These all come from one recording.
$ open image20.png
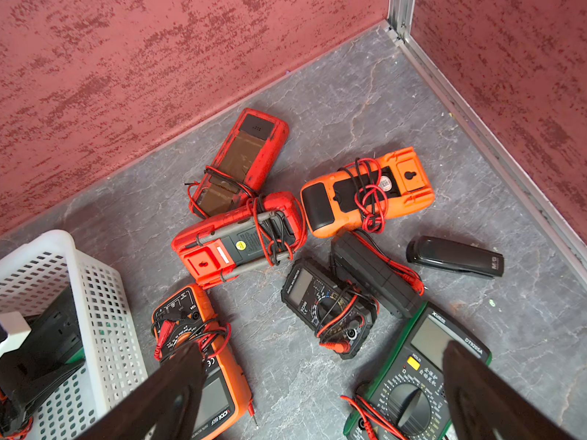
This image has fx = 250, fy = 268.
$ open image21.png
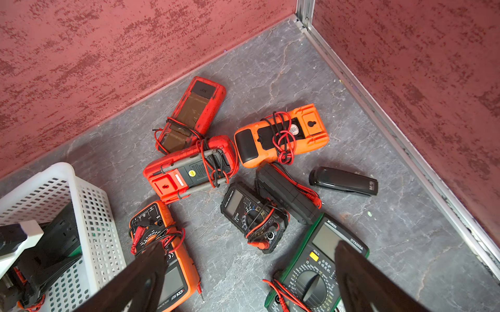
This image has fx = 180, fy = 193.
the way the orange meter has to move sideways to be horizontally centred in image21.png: right.
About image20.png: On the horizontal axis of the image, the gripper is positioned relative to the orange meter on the right.
